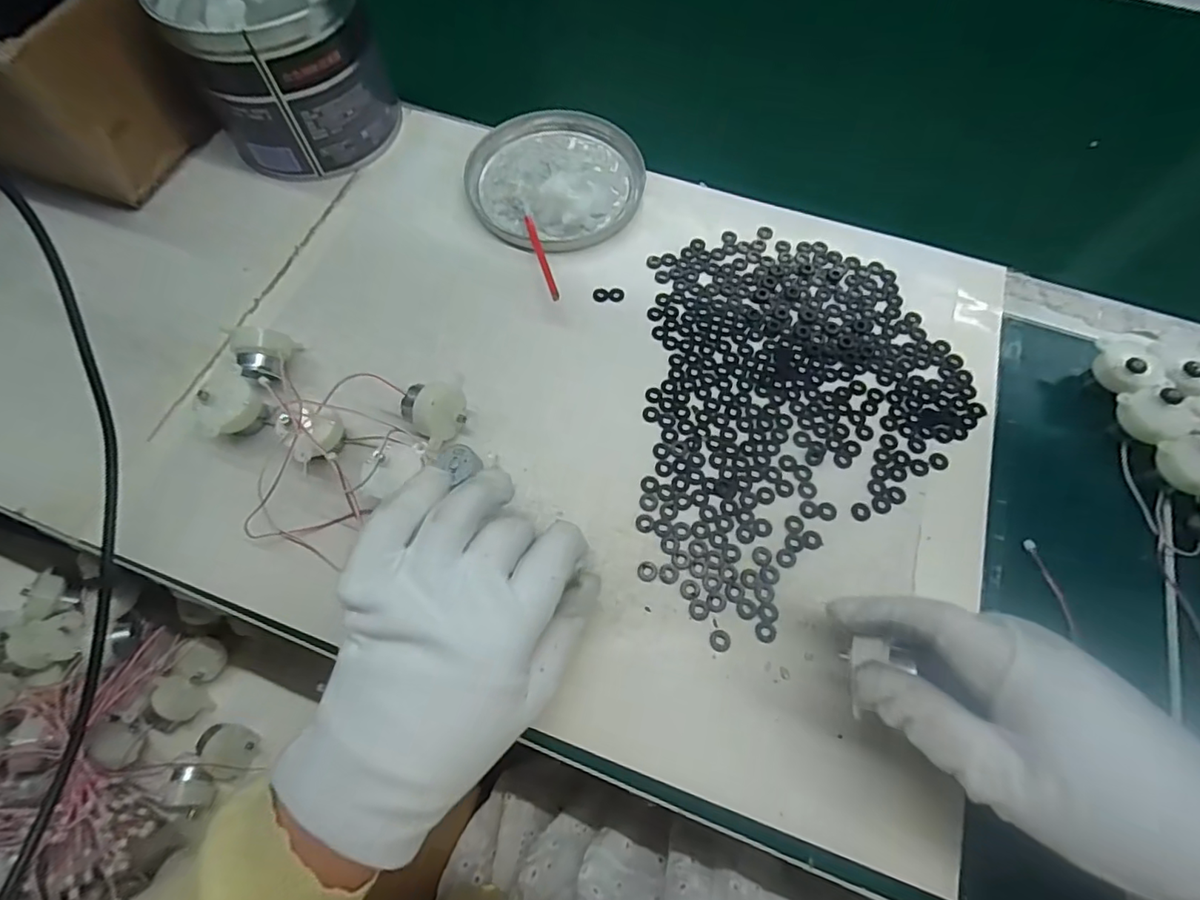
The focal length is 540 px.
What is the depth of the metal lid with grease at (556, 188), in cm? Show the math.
Edge pixels: (464, 181), (645, 181)
Physical span ~ 13.6 cm
Apparent span = 645 - 464 = 181 px
Depth = focal length * physical span / apparent span = 540 * 13.6 / 181 = 40.6 cm
